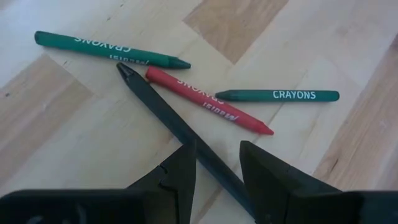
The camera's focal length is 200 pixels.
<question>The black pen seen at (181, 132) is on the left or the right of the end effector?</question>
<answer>left</answer>
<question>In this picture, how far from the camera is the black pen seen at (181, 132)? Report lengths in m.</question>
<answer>about 0.118 m</answer>
